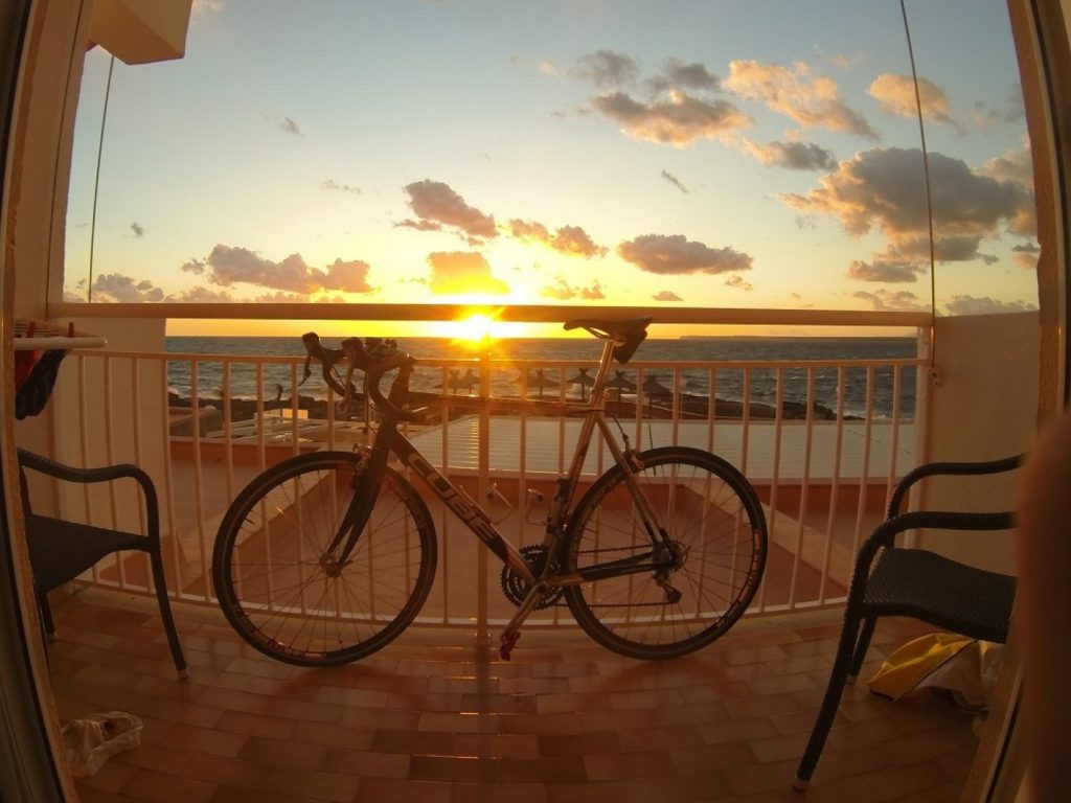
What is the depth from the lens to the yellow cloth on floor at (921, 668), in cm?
176.4
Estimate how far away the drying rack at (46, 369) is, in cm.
143.9
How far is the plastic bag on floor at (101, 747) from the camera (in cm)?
145.4
